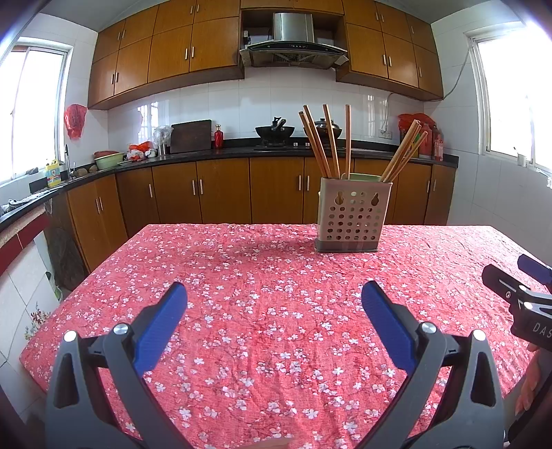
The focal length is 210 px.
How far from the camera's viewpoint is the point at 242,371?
169mm

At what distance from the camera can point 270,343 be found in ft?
0.671

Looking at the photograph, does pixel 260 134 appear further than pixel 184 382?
Yes

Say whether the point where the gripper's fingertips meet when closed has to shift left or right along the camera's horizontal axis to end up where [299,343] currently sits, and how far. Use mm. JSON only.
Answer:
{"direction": "right", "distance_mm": 27}

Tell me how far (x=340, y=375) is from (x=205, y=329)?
0.158m

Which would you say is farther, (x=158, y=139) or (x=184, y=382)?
(x=158, y=139)

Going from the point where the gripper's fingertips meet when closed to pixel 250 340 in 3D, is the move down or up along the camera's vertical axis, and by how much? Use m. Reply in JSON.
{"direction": "down", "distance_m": 0.092}

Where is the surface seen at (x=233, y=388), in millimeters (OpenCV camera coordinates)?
(-39, 150, 150)

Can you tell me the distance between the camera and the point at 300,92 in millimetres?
1659

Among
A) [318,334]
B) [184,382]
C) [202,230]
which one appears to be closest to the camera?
[184,382]

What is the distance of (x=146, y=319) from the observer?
7.1 centimetres

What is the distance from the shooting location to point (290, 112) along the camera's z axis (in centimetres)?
172.8

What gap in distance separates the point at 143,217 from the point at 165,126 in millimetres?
870

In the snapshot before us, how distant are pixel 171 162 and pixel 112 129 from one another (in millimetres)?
1267

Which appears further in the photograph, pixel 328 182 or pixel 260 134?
pixel 260 134

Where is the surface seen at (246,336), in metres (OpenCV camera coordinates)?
(-0.032, 0.124, 0.212)

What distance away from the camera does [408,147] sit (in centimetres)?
27.6

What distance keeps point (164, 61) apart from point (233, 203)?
1.375 metres

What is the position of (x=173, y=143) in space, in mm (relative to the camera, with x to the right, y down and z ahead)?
(-948, -765, 1707)

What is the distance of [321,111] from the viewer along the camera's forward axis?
5.680ft

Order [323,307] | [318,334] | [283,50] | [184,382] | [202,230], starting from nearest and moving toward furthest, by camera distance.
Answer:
[184,382] < [318,334] < [323,307] < [202,230] < [283,50]

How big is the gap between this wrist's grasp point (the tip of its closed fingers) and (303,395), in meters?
0.121

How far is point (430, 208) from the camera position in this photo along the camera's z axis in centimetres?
153.4

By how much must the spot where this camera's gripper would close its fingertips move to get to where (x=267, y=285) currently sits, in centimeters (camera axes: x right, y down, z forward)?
(-1.0, 5.3, 17.0)

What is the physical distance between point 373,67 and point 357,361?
1.960 meters

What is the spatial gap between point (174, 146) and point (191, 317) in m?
1.898

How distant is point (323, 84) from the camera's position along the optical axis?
1.630 meters
